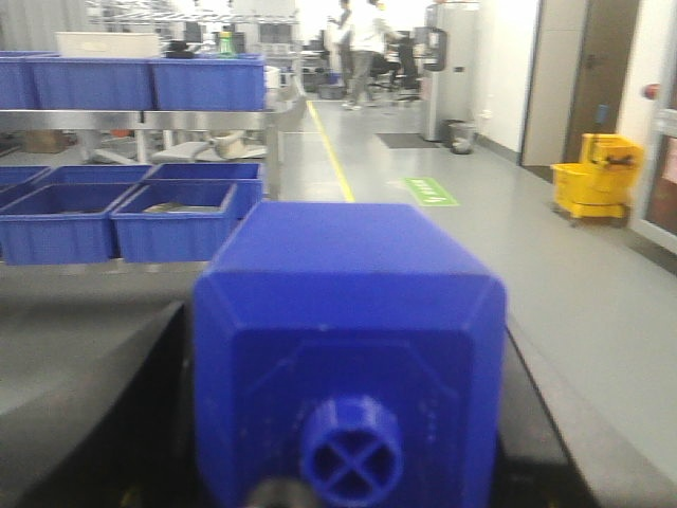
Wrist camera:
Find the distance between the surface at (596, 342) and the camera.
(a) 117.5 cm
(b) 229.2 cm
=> b
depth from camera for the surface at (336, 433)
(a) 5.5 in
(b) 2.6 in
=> b
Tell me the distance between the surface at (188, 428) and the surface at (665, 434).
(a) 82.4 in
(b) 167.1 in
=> a
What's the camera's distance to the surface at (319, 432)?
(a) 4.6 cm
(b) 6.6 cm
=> b
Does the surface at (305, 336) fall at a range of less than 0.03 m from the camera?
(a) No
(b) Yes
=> a
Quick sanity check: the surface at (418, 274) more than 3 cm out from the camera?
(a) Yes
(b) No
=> a
